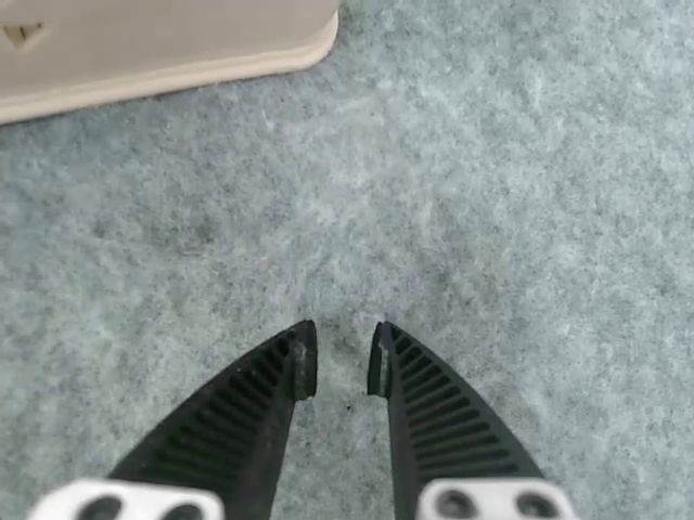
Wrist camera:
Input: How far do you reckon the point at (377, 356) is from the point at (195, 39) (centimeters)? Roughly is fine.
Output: 9cm
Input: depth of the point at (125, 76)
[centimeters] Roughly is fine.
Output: 12cm
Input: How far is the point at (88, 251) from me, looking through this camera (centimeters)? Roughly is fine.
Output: 13cm
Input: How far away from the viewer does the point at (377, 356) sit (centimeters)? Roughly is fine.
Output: 13cm
